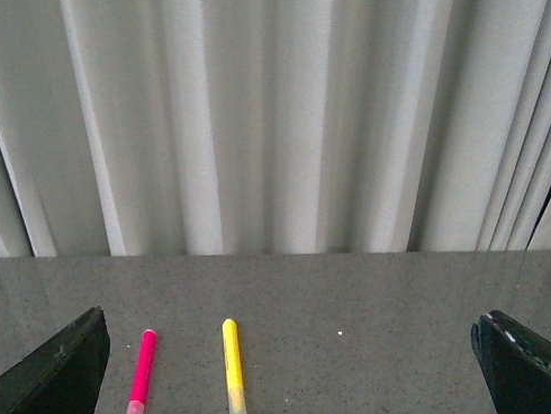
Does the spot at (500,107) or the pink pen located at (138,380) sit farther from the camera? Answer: the spot at (500,107)
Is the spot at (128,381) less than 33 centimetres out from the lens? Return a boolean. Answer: false
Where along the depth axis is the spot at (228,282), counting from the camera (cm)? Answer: 59.8 centimetres
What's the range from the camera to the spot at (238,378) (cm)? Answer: 43.8 centimetres
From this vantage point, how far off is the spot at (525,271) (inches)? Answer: 24.7 inches
